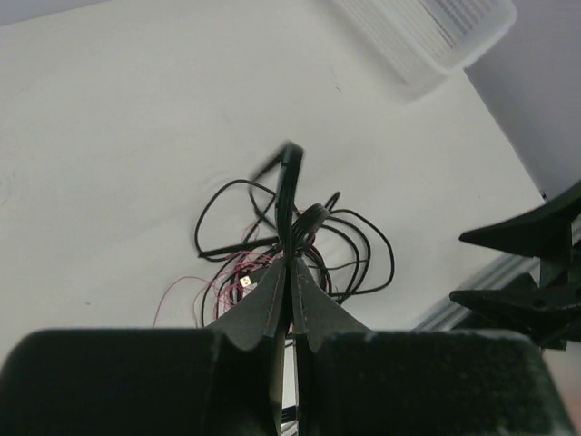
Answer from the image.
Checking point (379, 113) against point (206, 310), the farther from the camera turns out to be point (379, 113).
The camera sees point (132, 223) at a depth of 519 mm.
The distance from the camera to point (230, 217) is 551 mm.
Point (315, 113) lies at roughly 625 mm from the camera.
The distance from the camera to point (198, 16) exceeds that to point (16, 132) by 107 mm.
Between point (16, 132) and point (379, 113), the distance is 586 mm.
